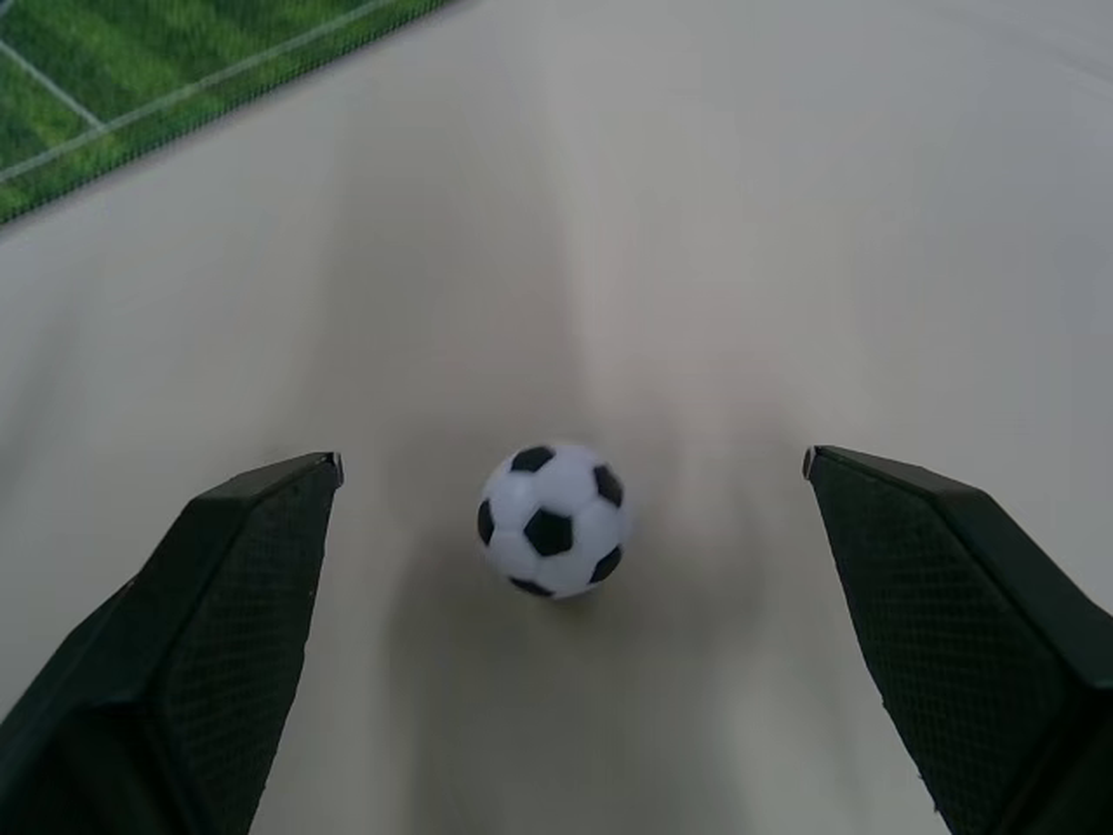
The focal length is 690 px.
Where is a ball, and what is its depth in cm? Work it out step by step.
Pixel: (553, 514)
Edge pixels: (553, 444), (553, 597)
Span in pixels = 597 - 444 = 153 px
Actual span ≈ 2.2 cm
Depth = focal length × actual span / span in pixels = 690 × 2.2 / 153 = 9.9 cm
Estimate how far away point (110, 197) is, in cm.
16.9
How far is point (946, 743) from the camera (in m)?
0.069
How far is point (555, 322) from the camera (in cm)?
14.6
